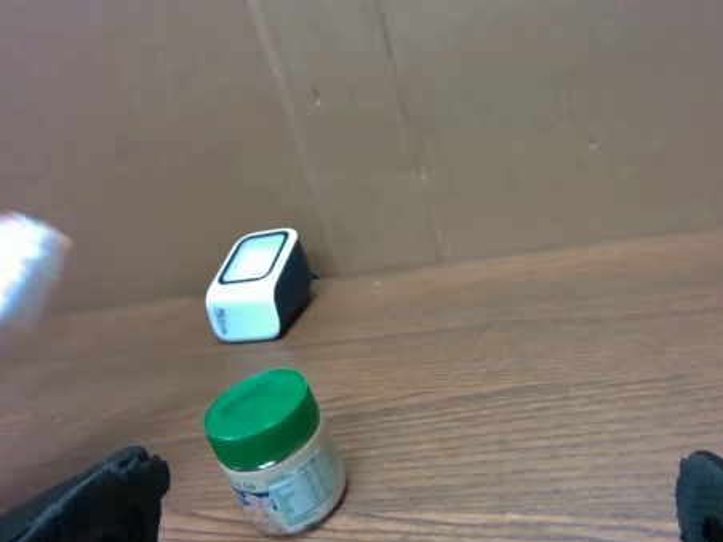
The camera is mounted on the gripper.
Q1. What's the spacing between the jaw tips and the jar?
A1. 0.221 meters

